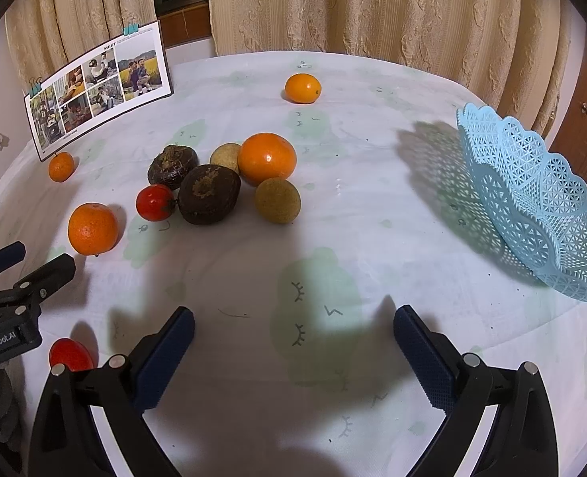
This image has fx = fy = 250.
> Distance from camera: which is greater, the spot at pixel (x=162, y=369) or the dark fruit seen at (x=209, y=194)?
the dark fruit seen at (x=209, y=194)
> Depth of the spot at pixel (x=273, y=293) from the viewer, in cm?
12.0 centimeters
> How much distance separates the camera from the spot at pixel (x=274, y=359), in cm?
10.1 centimeters
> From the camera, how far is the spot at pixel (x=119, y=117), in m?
0.280 meters
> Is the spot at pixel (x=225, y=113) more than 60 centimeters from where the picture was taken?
no
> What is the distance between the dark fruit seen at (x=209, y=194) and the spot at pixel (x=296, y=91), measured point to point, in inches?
6.9 inches
